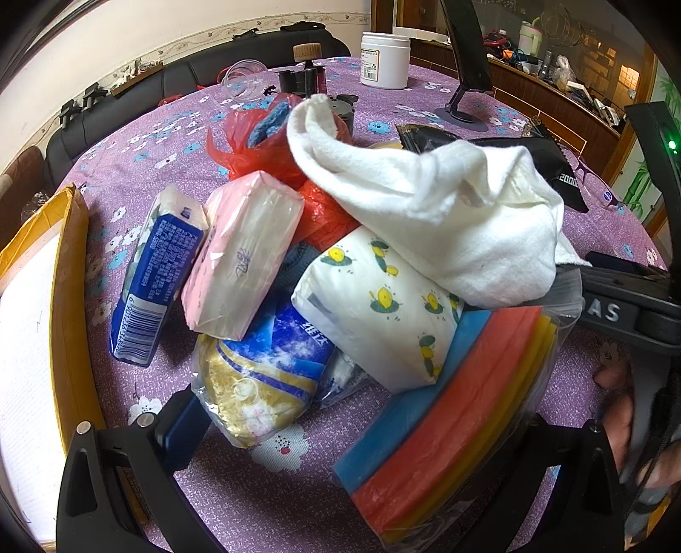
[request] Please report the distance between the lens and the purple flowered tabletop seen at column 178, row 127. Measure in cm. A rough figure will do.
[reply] about 29 centimeters
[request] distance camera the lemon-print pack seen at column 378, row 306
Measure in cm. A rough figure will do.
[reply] about 7 centimeters
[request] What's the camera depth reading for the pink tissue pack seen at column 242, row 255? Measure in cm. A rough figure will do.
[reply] about 8 centimeters
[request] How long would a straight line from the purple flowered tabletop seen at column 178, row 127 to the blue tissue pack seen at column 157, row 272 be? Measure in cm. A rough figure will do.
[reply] about 37 centimeters
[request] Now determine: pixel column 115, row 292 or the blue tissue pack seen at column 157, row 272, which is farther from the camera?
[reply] pixel column 115, row 292
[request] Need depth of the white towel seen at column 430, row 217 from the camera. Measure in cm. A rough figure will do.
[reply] about 6 centimeters
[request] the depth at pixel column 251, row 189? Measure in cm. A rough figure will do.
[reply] about 8 centimeters
